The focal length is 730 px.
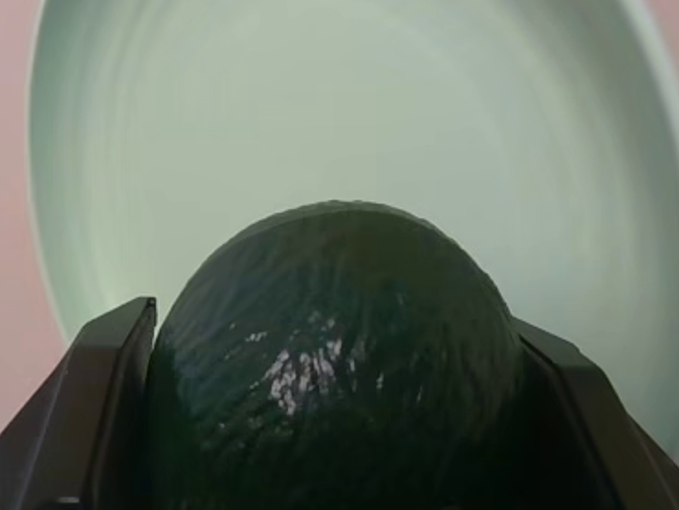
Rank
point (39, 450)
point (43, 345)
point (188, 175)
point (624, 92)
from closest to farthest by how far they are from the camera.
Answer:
point (39, 450), point (624, 92), point (188, 175), point (43, 345)

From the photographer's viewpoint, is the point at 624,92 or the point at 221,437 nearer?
the point at 221,437

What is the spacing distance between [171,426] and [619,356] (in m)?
0.09

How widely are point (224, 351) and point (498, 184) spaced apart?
77 millimetres

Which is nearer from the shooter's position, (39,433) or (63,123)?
(39,433)

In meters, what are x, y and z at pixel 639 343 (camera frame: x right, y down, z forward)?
(0.053, 0.016, 0.135)

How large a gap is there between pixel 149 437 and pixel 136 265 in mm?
138

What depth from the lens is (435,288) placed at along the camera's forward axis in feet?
0.31

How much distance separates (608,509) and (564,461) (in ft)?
0.03

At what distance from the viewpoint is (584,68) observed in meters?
0.13

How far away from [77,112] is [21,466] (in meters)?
0.16

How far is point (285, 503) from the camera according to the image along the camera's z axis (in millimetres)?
85

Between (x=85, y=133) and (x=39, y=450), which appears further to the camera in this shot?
(x=85, y=133)

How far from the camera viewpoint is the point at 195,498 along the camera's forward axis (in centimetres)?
8.7

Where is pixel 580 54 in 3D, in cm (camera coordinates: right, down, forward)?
(4.1, -3.5, 13.2)

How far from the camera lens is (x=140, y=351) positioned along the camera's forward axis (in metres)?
0.10

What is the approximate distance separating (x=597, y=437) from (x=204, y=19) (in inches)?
5.54

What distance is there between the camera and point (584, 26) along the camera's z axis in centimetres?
13.1

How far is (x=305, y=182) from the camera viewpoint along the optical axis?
0.18 meters

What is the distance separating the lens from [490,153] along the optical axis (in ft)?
0.48

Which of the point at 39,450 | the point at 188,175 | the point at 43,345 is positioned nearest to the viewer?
the point at 39,450

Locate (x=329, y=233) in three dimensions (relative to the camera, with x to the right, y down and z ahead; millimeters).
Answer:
(-2, -3, 96)

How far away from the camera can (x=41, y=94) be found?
8.18 inches
